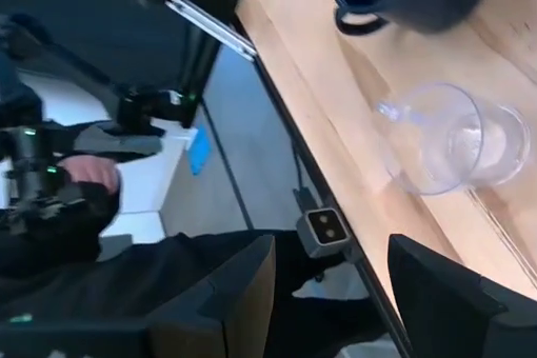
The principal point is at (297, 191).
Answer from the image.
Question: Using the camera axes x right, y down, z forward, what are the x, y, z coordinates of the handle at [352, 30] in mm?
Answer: (45, -149, 317)

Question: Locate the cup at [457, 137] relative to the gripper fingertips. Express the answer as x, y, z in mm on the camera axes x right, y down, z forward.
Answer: (120, -63, 180)

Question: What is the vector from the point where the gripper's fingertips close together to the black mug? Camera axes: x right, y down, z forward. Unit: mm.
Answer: (88, -155, 157)

